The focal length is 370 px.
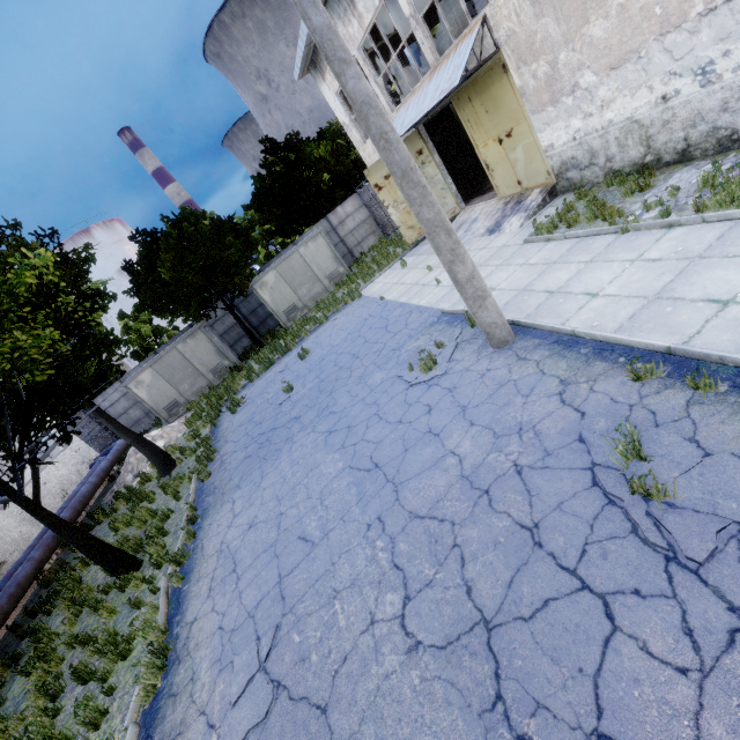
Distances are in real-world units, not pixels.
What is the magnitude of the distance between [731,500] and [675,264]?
4.41m

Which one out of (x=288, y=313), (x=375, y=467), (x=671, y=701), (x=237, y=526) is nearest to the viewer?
(x=671, y=701)

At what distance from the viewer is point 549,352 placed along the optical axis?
625 centimetres

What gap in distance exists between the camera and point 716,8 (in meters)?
6.50

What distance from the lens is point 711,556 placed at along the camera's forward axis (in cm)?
304

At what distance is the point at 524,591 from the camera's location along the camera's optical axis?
3682mm

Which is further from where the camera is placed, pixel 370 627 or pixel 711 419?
pixel 370 627

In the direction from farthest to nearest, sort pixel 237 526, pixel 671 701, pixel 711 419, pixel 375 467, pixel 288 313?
pixel 288 313 > pixel 237 526 > pixel 375 467 > pixel 711 419 > pixel 671 701

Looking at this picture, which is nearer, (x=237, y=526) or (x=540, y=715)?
(x=540, y=715)

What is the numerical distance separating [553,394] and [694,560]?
8.91 ft

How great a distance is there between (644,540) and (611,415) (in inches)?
64.5

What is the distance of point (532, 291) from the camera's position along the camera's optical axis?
26.8 feet

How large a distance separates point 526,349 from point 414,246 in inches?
535

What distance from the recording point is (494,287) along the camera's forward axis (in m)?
9.53

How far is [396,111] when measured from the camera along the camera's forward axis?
1576cm

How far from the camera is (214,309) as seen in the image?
840 inches

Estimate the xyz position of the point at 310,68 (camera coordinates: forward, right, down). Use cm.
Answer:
(1905, -307, -1551)

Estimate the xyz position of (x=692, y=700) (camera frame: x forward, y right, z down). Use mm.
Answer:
(2537, 2208, 2264)

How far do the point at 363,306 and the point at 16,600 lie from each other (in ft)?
48.0

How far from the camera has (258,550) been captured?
6.92 m

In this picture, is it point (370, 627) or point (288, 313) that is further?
point (288, 313)

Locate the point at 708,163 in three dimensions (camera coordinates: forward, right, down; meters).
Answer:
(7.81, 7.14, -4.36)

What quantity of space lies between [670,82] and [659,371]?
7290 millimetres
